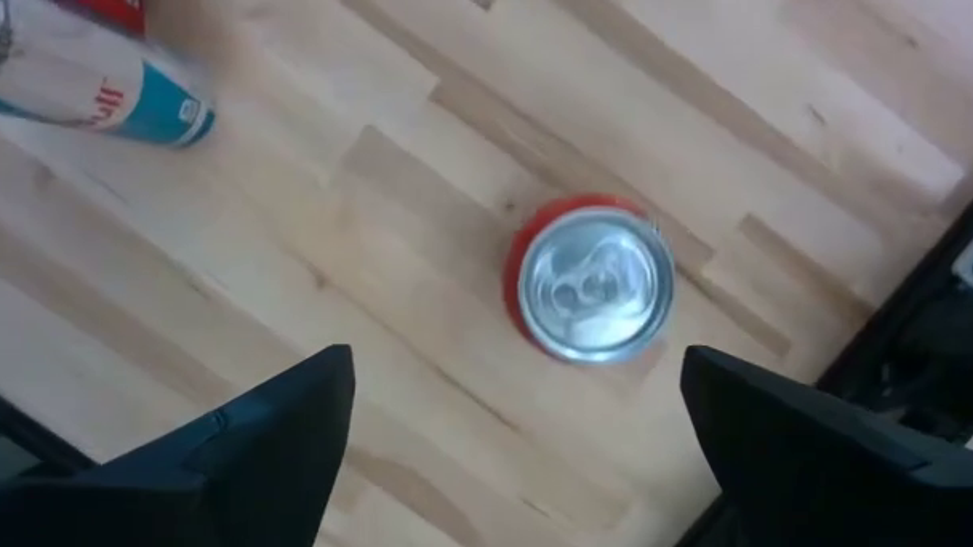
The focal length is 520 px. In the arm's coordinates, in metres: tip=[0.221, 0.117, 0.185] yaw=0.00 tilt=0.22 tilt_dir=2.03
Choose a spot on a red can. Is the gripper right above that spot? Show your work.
Red can: pixel (589, 261)
Going straight down, the gripper lands at: (534, 303)
Error right in the picture ≈ 0.018 m
Error up in the picture ≈ 0.015 m
Picture right, in the arm's axes = (cos(yaw), sin(yaw)) = (cos(0.00), sin(0.00)) = (1.000, 0.000)
Picture up, in the arm's axes = (-sin(yaw), cos(yaw)) = (0.000, 1.000)
Move = error right × picture right + error up × picture up = 0.018 × (1.000, 0.000) + 0.015 × (0.000, 1.000) = (0.018, 0.015) m
Goal = tip + move = (0.221, 0.117) + (0.018, 0.015) = (0.239, 0.132) m
Distance to move = √(0.018² + 0.015²) = 0.023 m
Lined up (within 0.02 m)? 0.023 ≥ 0.02, so no
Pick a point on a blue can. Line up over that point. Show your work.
Blue can: pixel (66, 74)
Going straight down, the gripper lands at: (534, 303)
Error right in the picture ≈ -0.179 m
Error up in the picture ≈ 0.082 m
Picture right, in the arm's axes = (cos(yaw), sin(yaw)) = (cos(0.00), sin(0.00)) = (1.000, 0.000)
Picture up, in the arm's axes = (-sin(yaw), cos(yaw)) = (0.000, 1.000)
Move = error right × picture right + error up × picture up = -0.179 × (1.000, 0.000) + 0.082 × (0.000, 1.000) = (-0.179, 0.082) m
Goal = tip + move = (0.221, 0.117) + (-0.179, 0.082) = (0.042, 0.199) m
Distance to move = √((-0.179)² + 0.082²) = 0.197 m
Lined up already (within 0.02 m)? 0.197 ≥ 0.02, so no
